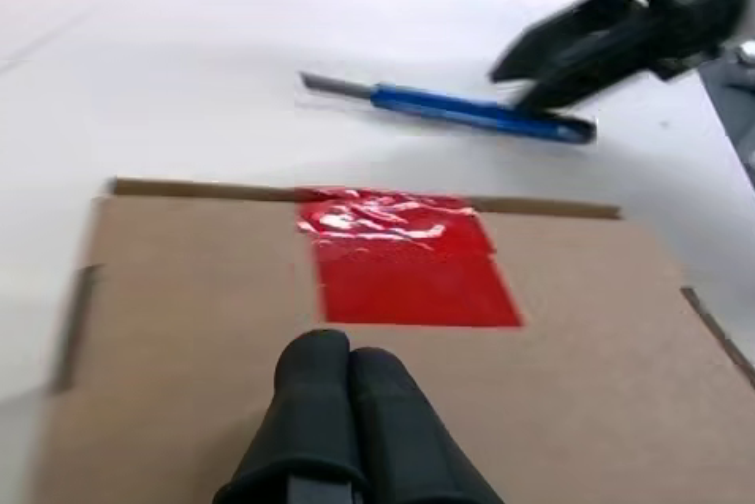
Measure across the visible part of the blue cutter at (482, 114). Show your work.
Physical span ~ 15.8 cm
Edges: (303, 81), (595, 135)
Span in pixels = sqrt((595 - 303)**2 + (135 - 81)**2) = 297 px
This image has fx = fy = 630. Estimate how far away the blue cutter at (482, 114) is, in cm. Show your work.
Distance from the camera = focal length * physical span / span in pixels = 630 * 15.8 / 297 = 33.5 cm
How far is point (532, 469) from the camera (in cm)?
10.4
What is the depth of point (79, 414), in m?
0.10
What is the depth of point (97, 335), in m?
0.12
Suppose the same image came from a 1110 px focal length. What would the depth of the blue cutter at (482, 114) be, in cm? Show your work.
Distance from the camera = focal length * physical span / span in pixels = 1110 * 15.8 / 297 = 59.1 cm
